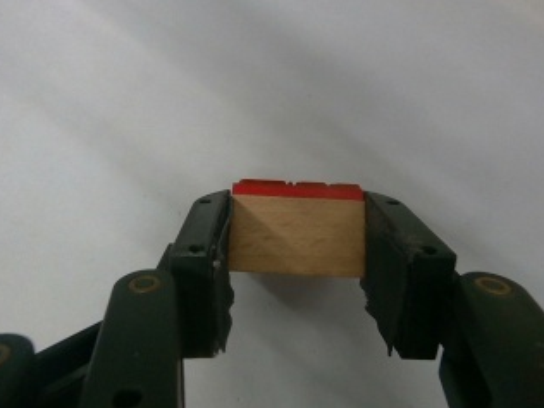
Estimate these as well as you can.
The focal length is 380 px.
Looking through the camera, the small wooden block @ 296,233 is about 85 millimetres away.
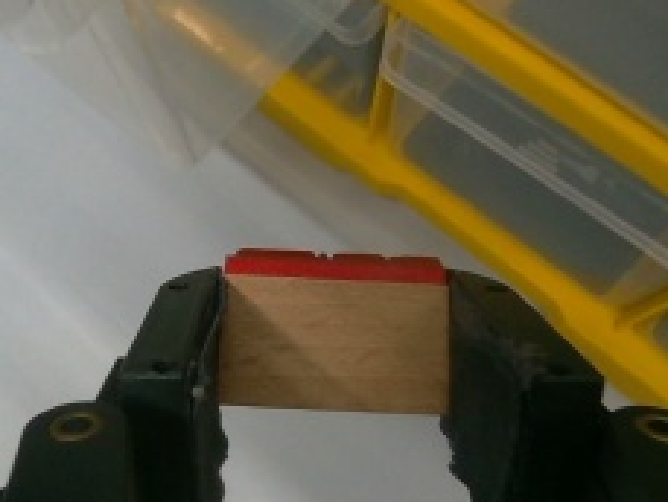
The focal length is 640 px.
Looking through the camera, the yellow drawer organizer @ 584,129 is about 176 millimetres away.
